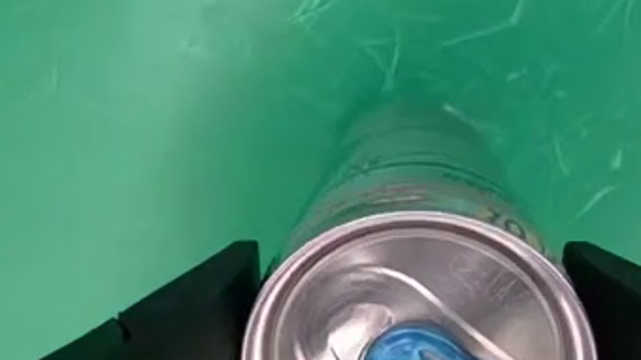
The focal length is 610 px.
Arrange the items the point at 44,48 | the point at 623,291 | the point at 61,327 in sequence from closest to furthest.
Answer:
the point at 623,291, the point at 44,48, the point at 61,327

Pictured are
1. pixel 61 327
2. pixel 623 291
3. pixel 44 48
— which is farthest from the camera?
pixel 61 327

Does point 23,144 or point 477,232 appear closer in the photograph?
point 477,232

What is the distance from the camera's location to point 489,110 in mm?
238

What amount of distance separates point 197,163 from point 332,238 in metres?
0.155

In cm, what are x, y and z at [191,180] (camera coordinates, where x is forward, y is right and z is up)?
(23.7, -4.9, 0.0)

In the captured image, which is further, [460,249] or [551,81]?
[551,81]

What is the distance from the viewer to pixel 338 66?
23.2 cm

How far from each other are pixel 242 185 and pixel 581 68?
0.466 ft

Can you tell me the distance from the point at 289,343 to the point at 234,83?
15.2cm

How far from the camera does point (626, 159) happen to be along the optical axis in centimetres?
24.6

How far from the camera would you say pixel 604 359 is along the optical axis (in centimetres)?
9.3

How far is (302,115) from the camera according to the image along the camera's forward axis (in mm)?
235

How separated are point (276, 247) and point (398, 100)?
7.5 cm

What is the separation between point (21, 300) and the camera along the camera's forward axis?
243 mm

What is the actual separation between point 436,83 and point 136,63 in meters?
0.113

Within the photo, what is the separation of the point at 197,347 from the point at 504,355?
4.6cm

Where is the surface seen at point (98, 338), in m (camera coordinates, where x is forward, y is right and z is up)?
(0.072, -0.025, -0.018)

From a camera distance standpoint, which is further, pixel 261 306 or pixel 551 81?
pixel 551 81

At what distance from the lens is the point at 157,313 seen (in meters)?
0.078

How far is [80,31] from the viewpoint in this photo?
224mm

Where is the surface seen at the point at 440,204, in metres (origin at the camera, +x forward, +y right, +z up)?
(0.093, 0.018, -0.004)

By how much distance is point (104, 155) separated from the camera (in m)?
0.234
